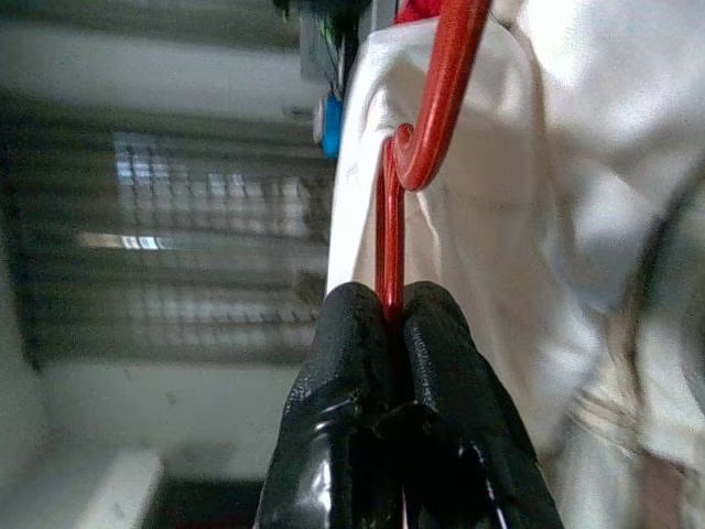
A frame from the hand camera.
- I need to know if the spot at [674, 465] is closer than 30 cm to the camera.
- yes
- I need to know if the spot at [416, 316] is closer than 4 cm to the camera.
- no
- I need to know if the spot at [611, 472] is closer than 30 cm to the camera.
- yes
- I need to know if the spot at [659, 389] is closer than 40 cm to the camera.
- yes
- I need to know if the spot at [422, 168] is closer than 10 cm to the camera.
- yes
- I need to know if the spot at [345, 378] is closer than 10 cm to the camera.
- yes
